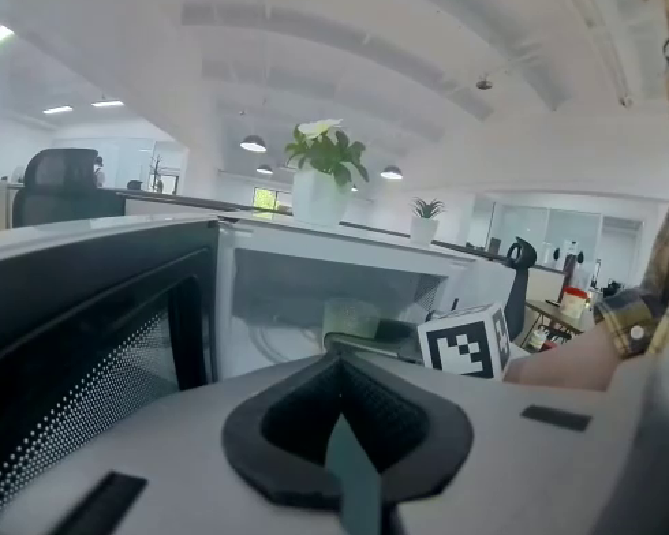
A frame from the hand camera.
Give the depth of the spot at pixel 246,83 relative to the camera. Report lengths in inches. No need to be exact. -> 111 in
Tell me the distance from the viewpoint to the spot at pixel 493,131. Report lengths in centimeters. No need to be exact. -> 287 cm
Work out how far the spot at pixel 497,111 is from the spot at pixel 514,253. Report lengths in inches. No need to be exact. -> 139 in
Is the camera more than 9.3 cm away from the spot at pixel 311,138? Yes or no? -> yes
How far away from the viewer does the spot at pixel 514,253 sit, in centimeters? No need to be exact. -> 100 cm
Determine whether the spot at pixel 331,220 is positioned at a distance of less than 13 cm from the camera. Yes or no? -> no
